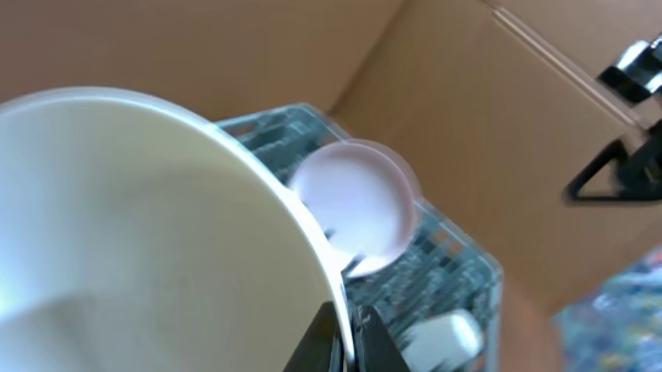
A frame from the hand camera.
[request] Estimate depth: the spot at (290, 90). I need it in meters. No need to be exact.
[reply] 0.87 meters.
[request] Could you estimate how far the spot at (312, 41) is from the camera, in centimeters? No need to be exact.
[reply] 79 centimeters.
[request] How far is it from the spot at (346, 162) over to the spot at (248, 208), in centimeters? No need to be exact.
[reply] 45 centimeters.
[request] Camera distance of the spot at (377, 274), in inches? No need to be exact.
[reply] 25 inches.
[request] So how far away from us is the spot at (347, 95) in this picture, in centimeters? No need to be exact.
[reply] 110 centimeters.
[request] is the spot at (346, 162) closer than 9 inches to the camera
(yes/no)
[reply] No.
